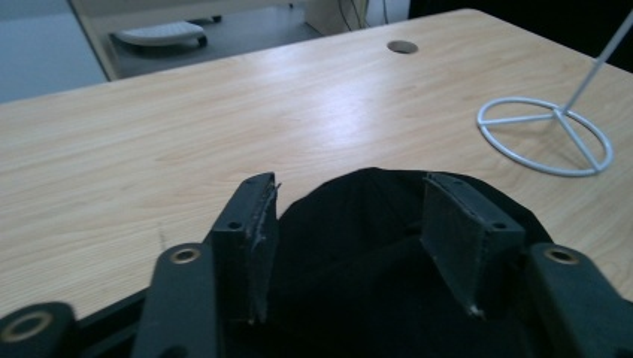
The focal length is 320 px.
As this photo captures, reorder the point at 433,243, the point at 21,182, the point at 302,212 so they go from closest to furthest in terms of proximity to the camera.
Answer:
the point at 433,243
the point at 302,212
the point at 21,182

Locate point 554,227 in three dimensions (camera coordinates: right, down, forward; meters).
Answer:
(0.202, 0.042, 0.271)

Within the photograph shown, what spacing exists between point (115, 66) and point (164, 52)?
0.377 m

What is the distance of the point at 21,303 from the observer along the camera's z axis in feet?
0.711

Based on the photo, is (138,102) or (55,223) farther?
(138,102)

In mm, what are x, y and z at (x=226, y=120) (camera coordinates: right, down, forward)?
(-100, -66, 365)

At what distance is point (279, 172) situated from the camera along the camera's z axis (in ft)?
1.013

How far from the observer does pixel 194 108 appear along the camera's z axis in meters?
0.378

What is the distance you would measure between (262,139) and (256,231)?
27.5 cm

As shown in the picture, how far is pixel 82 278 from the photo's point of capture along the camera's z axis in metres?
0.230

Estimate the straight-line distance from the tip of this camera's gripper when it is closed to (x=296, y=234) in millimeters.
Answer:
104

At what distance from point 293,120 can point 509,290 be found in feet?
1.044

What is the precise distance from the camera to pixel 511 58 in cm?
48.8

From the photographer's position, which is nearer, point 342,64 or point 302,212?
point 302,212

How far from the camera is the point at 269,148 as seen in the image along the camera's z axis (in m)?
0.333

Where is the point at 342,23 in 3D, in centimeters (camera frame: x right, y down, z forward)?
(13.6, -76.8, 159.2)

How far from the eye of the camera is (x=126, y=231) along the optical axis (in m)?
0.258

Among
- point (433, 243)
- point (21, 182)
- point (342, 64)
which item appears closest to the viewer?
point (433, 243)

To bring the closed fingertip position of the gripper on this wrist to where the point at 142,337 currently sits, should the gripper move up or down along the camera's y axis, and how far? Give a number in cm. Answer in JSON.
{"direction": "down", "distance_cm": 1.6}

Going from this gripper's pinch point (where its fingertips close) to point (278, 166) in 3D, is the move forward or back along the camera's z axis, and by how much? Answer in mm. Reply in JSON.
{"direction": "forward", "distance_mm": 202}

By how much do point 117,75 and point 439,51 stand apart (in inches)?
48.62

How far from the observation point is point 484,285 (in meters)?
0.072

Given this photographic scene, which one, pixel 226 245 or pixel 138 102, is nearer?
pixel 226 245

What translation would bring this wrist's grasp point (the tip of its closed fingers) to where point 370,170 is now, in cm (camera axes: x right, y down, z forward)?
(3.2, -1.2, 13.6)

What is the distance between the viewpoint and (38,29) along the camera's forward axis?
3.287 ft

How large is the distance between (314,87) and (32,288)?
1.105 feet

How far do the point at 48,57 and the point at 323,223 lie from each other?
1291mm
